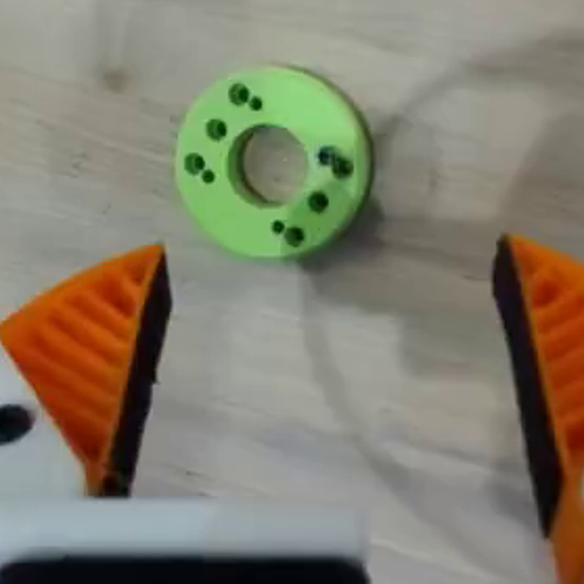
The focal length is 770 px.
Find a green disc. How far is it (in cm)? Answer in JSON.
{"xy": [273, 97], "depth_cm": 34.1}
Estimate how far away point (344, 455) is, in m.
0.379
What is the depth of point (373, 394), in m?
0.371
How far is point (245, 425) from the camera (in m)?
0.386
